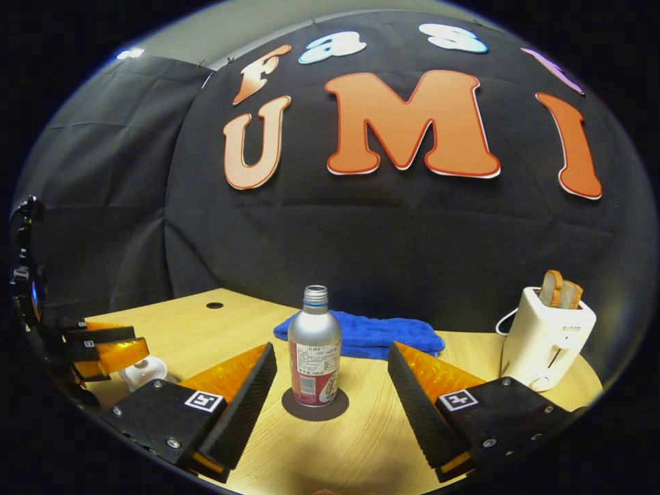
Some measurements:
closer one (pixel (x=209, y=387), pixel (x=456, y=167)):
pixel (x=209, y=387)
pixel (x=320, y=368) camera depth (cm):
20.4
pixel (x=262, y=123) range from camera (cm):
52.9
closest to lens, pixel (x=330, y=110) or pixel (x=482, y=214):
pixel (x=482, y=214)
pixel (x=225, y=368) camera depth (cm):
9.9
